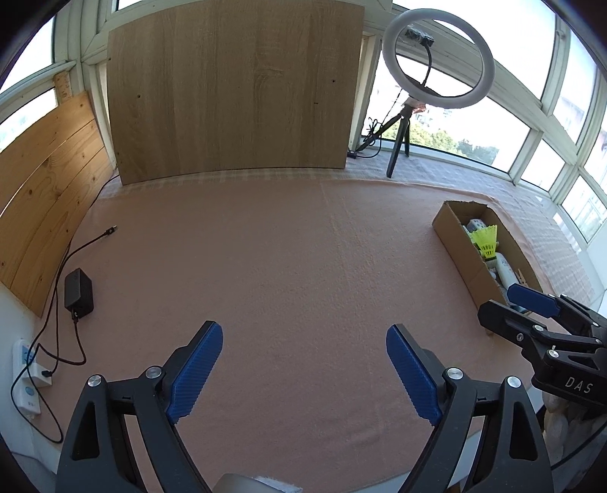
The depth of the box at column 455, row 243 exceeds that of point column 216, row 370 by 12.7cm.
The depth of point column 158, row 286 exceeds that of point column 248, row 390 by 6.3cm.
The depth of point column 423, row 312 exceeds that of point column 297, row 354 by 4.8cm.
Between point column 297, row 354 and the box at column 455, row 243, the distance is 33.3cm.
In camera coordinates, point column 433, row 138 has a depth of 64.4cm.
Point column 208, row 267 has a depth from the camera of 31.8cm.
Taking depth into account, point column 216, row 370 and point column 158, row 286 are 15.1cm apart.
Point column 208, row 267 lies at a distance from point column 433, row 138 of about 79.5cm.
